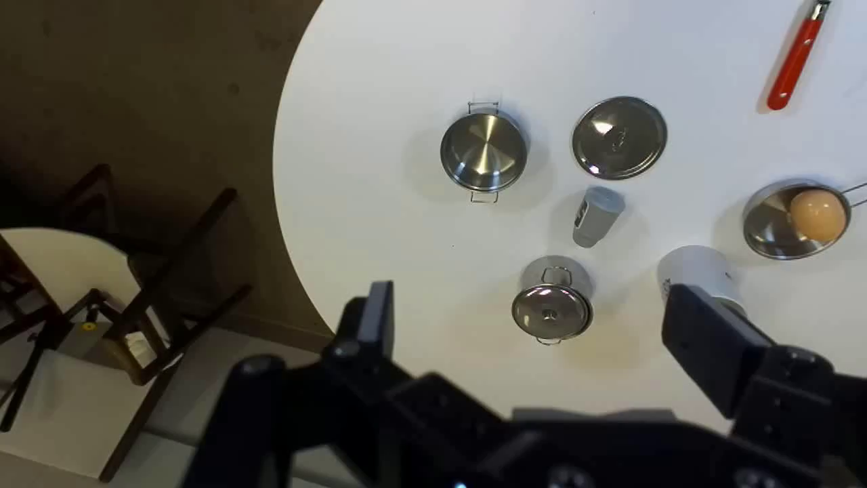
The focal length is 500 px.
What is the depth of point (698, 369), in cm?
14.2
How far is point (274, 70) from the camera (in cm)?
148.1
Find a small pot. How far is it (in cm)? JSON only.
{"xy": [552, 309], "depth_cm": 63.6}
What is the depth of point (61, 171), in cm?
193.7
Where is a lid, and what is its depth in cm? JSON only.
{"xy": [621, 134], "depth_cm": 55.8}
